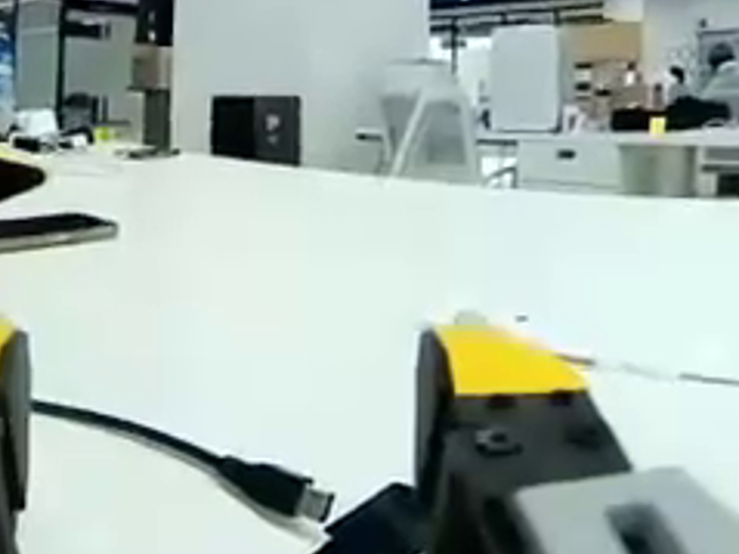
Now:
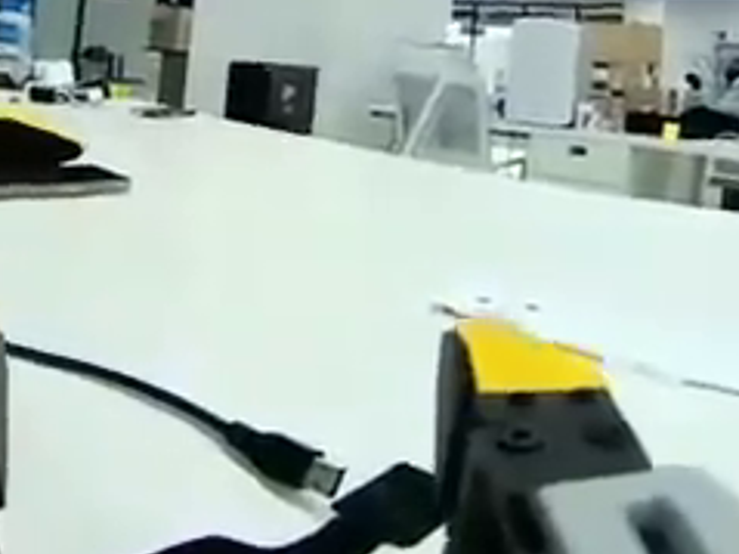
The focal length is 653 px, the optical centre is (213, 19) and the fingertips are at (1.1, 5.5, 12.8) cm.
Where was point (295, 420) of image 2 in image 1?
[284, 451]
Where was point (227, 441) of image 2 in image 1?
[220, 474]
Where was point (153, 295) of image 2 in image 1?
[144, 338]
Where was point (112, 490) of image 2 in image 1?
[113, 529]
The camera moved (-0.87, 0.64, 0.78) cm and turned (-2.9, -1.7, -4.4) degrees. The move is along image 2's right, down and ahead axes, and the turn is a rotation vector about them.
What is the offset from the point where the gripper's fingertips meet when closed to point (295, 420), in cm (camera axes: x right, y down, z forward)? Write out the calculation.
Match in image 1: (284, 451)
Lens distortion: too large to triangulate
Depth by eye ≈ 22.8 cm
Right of the camera ≈ 3.3 cm
Down from the camera ≈ 16.3 cm
From the fingertips = (right, down, depth) - fingertips = (3.3, 16.3, 22.8) - (1.1, 5.5, 12.8) = (2.2, 10.8, 10.0) cm
If I closed now, would that point be between the fingertips? no
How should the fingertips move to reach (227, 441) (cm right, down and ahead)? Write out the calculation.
Match in image 1: (220, 474)
Lens distortion: too large to triangulate
Depth by eye ≈ 20.9 cm
Right of the camera ≈ 0.5 cm
Down from the camera ≈ 15.9 cm
From the fingertips = (right, down, depth) - fingertips = (0.5, 15.9, 20.9) - (1.1, 5.5, 12.8) = (-0.6, 10.4, 8.1) cm
If I closed now, would that point be between the fingertips? no
